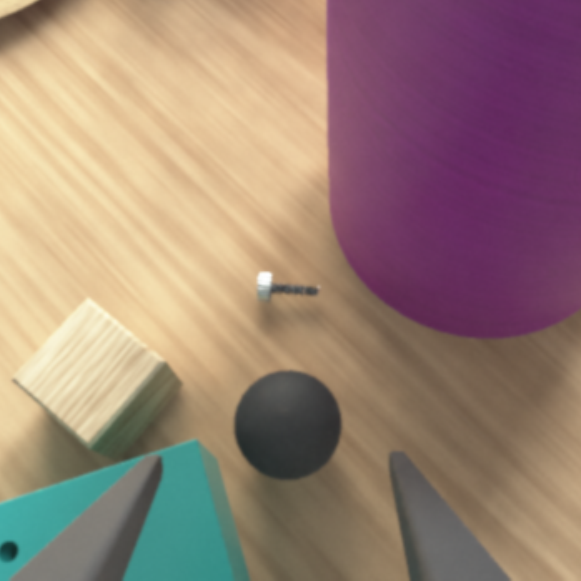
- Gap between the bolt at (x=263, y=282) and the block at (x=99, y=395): 0.045 m
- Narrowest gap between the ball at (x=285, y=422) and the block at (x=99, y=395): 0.027 m
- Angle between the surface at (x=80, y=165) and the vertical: 90 degrees
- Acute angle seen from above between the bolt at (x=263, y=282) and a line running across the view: 5 degrees
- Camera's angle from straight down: 20 degrees
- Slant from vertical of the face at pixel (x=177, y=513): 90 degrees
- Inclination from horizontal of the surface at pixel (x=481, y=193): 89 degrees
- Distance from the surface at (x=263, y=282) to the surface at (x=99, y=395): 0.080 m
